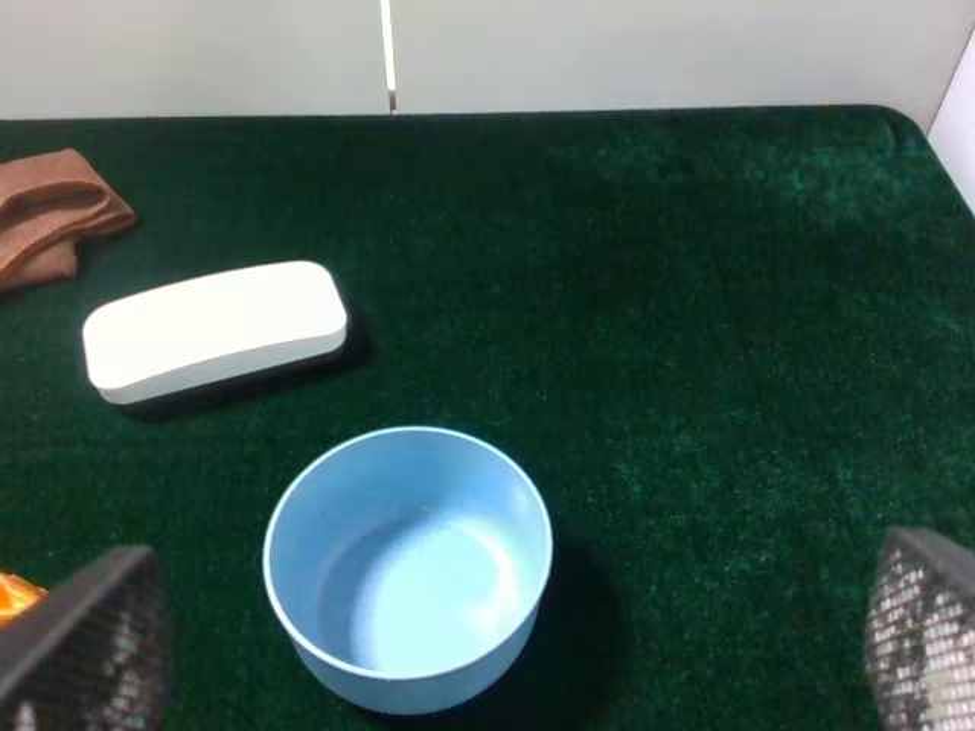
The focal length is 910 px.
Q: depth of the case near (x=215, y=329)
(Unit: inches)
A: 19.0 in
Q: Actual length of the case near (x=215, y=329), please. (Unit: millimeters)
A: 134 mm
